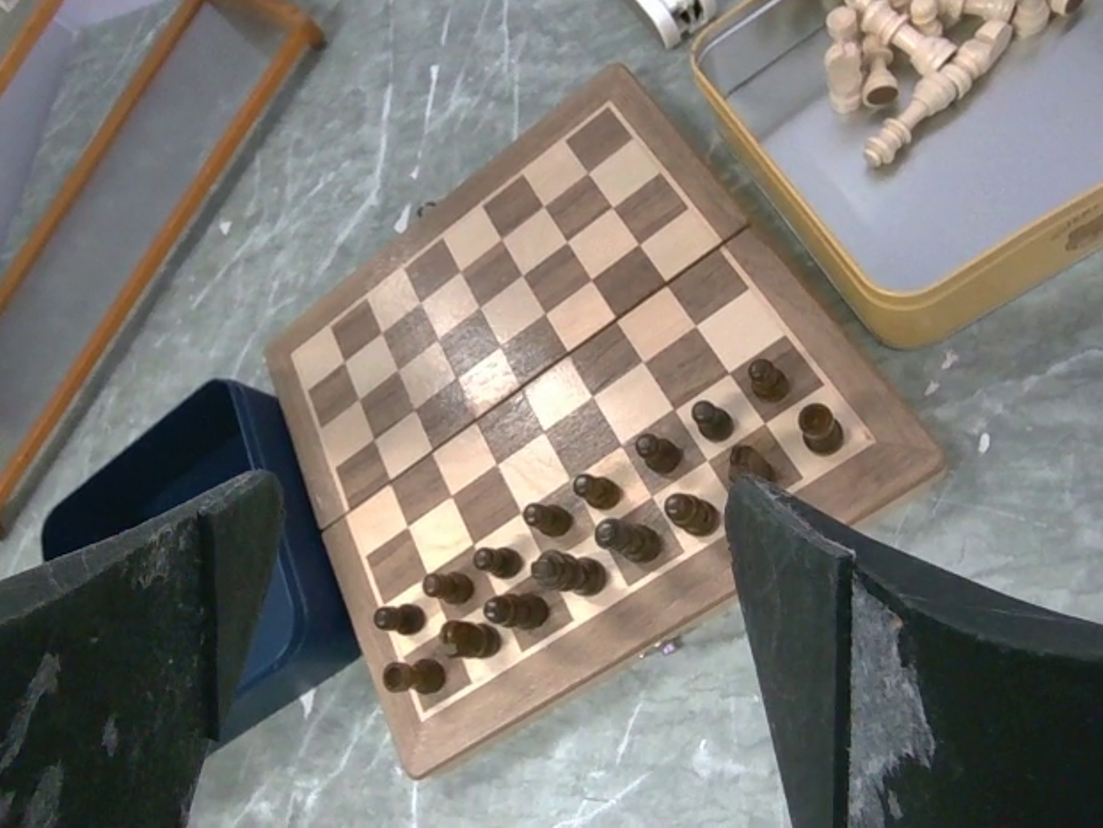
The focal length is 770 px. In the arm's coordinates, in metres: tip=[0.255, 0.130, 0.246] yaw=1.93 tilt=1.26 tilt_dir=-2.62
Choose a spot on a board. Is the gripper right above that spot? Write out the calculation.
Board: pixel (652, 352)
Where the gripper would land: (753, 603)
Error right in the picture ≈ -0.032 m
Error up in the picture ≈ 0.119 m
Picture right, in the arm's axes = (cos(yaw), sin(yaw)) = (cos(1.93), sin(1.93)) = (-0.352, 0.936)
Picture up, in the arm's axes = (-sin(yaw), cos(yaw)) = (-0.936, -0.352)
Move = error right × picture right + error up × picture up = -0.032 × (-0.352, 0.936) + 0.119 × (-0.936, -0.352) = (-0.100, -0.072) m
Target = tip + move = (0.255, 0.130) + (-0.100, -0.072) = (0.155, 0.058) m
Distance to move = √((-0.100)² + (-0.072)²) = 0.123 m
Lined up (within 0.02 m)? 0.123 ≥ 0.02, so no
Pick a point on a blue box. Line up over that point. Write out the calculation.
Blue box: pixel (217, 437)
Where the gripper would land: (753, 603)
Error right in the picture ≈ -0.343 m
Error up in the picture ≈ 0.119 m
Picture right, in the arm's axes = (cos(yaw), sin(yaw)) = (cos(1.93), sin(1.93)) = (-0.352, 0.936)
Picture up, in the arm's axes = (-sin(yaw), cos(yaw)) = (-0.936, -0.352)
Move = error right × picture right + error up × picture up = -0.343 × (-0.352, 0.936) + 0.119 × (-0.936, -0.352) = (0.009, -0.363) m
Target = tip + move = (0.255, 0.130) + (0.009, -0.363) = (0.264, -0.233) m
Distance to move = √(0.009² + (-0.363)²) = 0.363 m
Already lined up (within 0.02 m)? 0.363 ≥ 0.02, so no
